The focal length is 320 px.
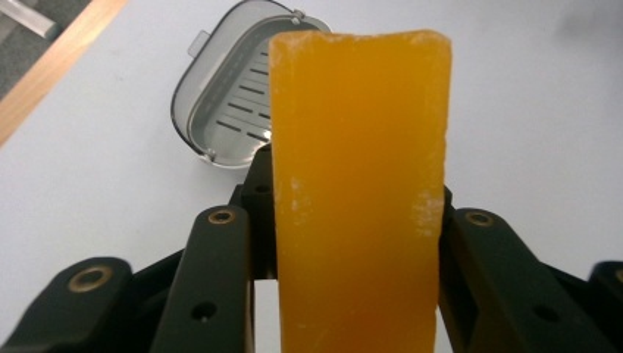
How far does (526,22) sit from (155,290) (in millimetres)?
334

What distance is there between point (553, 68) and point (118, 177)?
1.208ft

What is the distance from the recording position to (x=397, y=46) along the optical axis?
6.5 cm

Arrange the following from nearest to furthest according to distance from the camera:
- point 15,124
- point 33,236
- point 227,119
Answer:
point 227,119 < point 33,236 < point 15,124

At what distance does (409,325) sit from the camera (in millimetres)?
76

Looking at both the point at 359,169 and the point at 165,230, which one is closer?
the point at 359,169

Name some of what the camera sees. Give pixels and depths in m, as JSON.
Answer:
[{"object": "flat rectangular soap bar", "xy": [360, 199], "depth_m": 0.070}]

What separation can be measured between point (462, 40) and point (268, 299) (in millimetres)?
262

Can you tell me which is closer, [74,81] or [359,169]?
[359,169]

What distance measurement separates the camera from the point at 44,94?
0.315 metres

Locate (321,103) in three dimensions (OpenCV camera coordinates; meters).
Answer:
(0.002, -0.015, 0.067)

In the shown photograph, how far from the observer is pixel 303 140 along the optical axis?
0.068 metres

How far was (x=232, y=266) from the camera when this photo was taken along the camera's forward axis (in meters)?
0.062

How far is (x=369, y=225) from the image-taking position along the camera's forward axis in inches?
2.80

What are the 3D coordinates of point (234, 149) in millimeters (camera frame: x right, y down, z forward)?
(-52, -19, 216)

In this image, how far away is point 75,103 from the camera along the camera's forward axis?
0.289 m

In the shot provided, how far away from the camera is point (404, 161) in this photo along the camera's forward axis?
0.069 meters

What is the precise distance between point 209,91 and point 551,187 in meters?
0.260
